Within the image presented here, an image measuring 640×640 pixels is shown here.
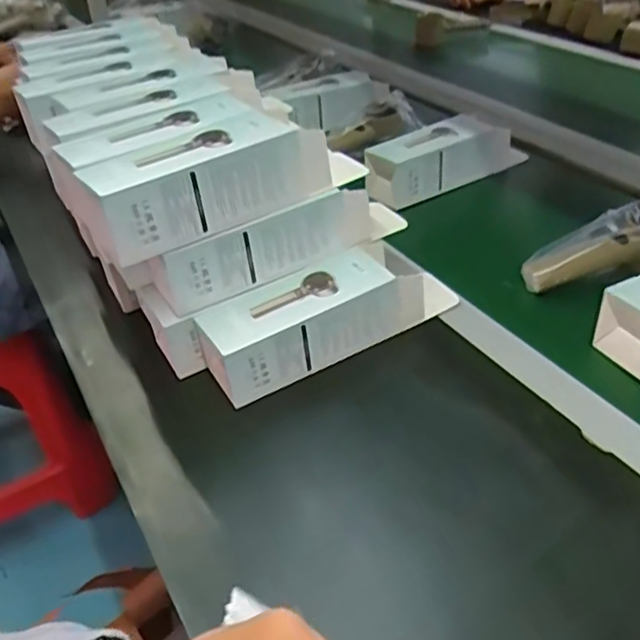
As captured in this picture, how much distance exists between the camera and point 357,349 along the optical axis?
21.83 inches

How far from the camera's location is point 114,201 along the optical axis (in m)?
0.441

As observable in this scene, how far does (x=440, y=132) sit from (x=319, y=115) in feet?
0.752

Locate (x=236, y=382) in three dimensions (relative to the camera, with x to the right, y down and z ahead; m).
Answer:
(-0.064, 0.048, 0.500)

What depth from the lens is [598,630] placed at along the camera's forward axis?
36.2cm

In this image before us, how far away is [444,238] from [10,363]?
75.9 centimetres

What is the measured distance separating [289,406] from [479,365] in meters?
0.159

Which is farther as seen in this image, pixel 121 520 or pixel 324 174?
pixel 121 520

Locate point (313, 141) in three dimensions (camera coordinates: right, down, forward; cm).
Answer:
(-0.5, -14.3, 51.7)

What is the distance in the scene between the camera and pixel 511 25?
1.411 meters

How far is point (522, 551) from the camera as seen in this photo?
40.0 cm

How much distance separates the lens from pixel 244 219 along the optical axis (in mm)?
510

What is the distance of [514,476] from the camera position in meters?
0.443

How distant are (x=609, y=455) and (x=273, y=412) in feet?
0.824

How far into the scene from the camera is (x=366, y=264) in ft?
1.845

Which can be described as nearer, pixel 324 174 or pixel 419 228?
pixel 324 174

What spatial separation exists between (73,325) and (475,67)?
3.860ft

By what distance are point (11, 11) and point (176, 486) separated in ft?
5.007

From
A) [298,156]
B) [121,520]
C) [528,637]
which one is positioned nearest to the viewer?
[528,637]

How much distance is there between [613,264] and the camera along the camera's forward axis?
0.600m

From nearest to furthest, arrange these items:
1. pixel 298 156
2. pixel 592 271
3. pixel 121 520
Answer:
pixel 298 156, pixel 592 271, pixel 121 520

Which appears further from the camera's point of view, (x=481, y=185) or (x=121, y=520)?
(x=121, y=520)

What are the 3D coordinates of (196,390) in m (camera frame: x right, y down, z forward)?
(-0.105, 0.060, 0.551)
